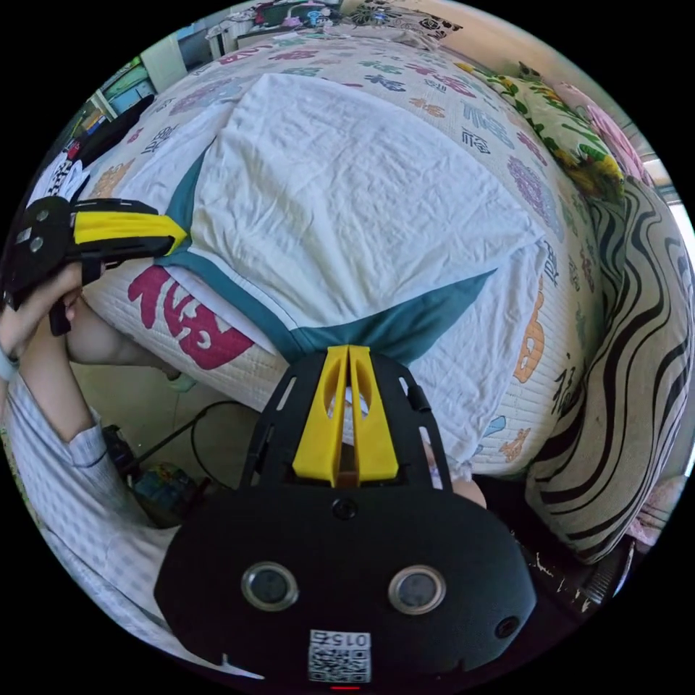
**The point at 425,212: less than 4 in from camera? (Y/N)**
N.

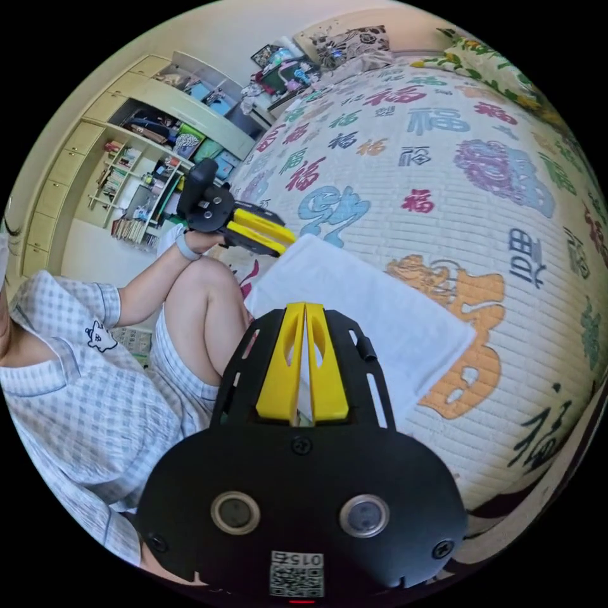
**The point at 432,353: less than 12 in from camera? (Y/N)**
Y.

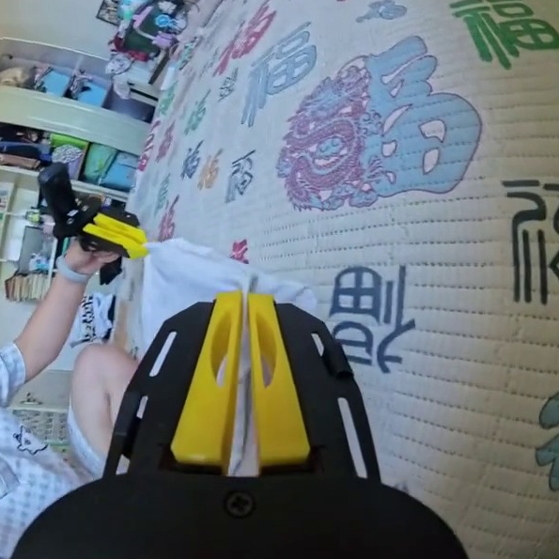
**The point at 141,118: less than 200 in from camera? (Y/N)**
Y.

